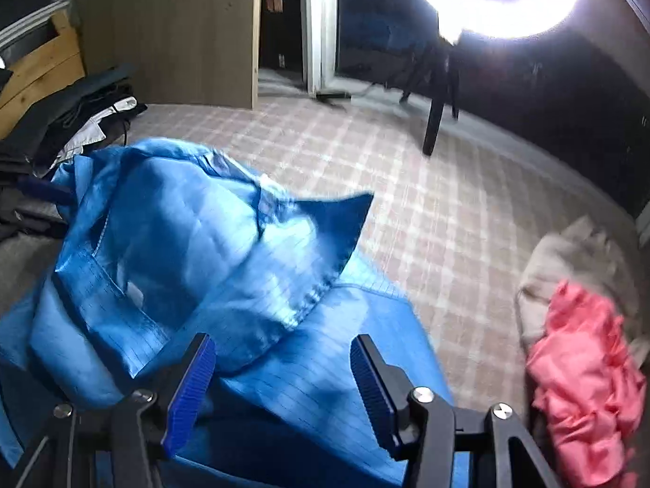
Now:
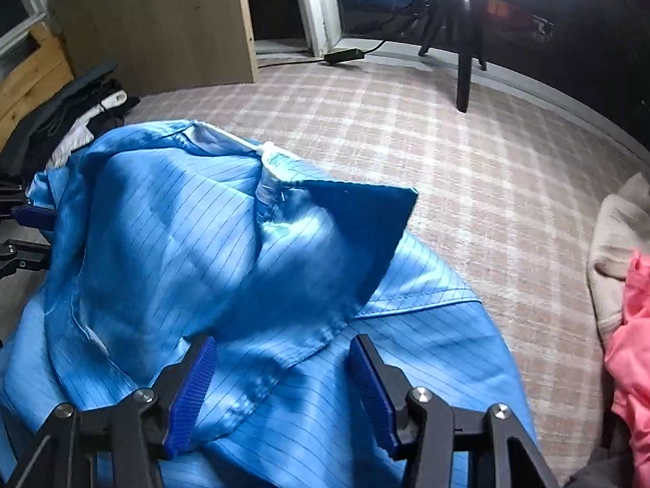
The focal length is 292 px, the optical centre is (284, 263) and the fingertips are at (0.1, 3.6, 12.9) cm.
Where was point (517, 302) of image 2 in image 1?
[446, 311]
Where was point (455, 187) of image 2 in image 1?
[406, 220]
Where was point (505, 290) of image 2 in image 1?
[437, 301]
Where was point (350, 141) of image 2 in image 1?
[326, 175]
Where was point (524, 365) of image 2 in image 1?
[448, 360]
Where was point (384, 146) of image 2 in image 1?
[354, 182]
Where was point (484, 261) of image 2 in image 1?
[421, 278]
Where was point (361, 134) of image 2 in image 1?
[337, 169]
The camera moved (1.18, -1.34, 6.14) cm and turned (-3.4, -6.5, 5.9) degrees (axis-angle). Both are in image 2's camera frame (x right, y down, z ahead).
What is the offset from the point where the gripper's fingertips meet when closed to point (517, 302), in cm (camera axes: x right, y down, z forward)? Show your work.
Same point in image 1: (446, 311)
Lens distortion: too large to triangulate
Estimated depth ≈ 15.5 cm
Right of the camera ≈ 16.4 cm
Down from the camera ≈ 2.7 cm
From the fingertips = (right, down, depth) − fingertips = (16.4, 2.7, 15.5) − (0.1, 3.6, 12.9) = (16.3, -0.9, 2.6) cm
Between the fingers? no
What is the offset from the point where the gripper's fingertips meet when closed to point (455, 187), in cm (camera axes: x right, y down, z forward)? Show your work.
Same point in image 1: (406, 220)
Lens distortion: too large to triangulate
Estimated depth ≈ 21.0 cm
Right of the camera ≈ 14.5 cm
Down from the camera ≈ -6.5 cm
From the fingertips = (right, down, depth) − fingertips = (14.5, -6.5, 21.0) − (0.1, 3.6, 12.9) = (14.4, -10.1, 8.1) cm
Between the fingers? no
